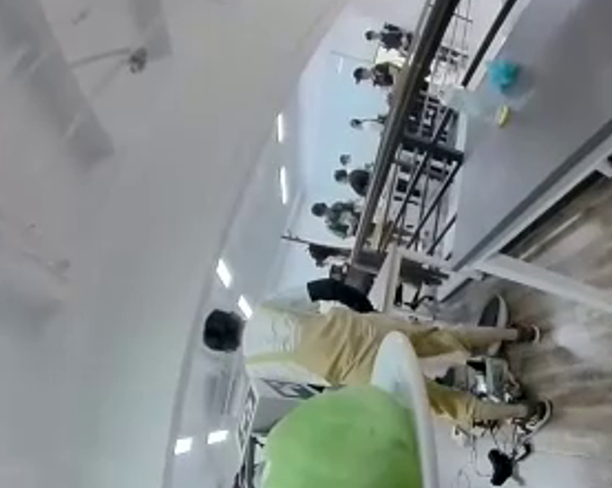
(1) depth from camera for pixel (602, 215)
Give it in metres.
Solution: approx. 1.1 meters
(2) What distance is there between pixel (502, 394) and pixel (602, 215)? Give it in metres.
Solution: approx. 1.0 meters
(3) Does pixel (361, 263) appear deeper in the image than pixel (604, 142)? True or false?
Solution: true
